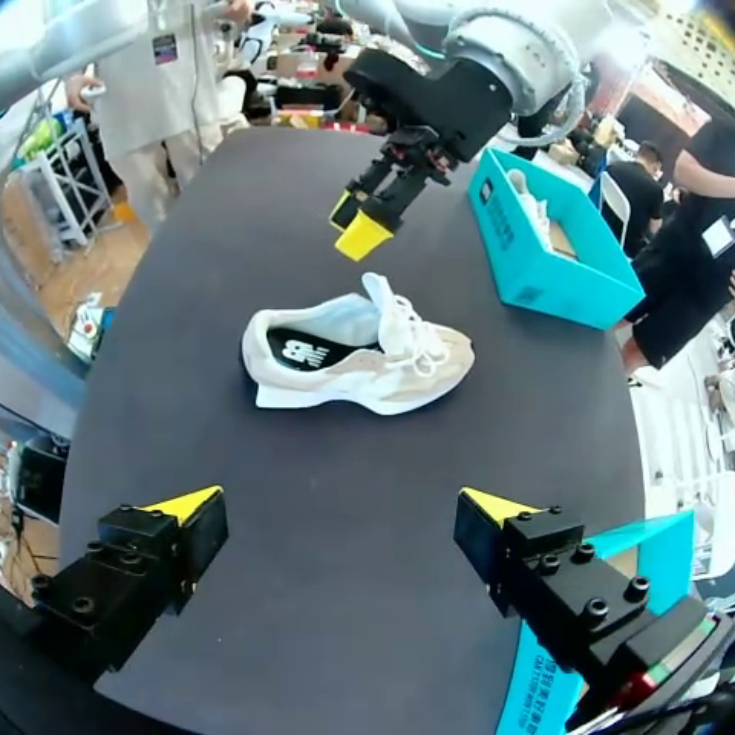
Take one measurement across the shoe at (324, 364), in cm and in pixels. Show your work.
Physical span ~ 22.4 cm
Edges: (257, 388), (436, 325)
Apparent span = sqrt((436 - 257)**2 + (388 - 325)**2) = 190 px
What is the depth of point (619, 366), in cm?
49.6
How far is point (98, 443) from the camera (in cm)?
33.9
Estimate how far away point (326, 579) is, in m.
0.31
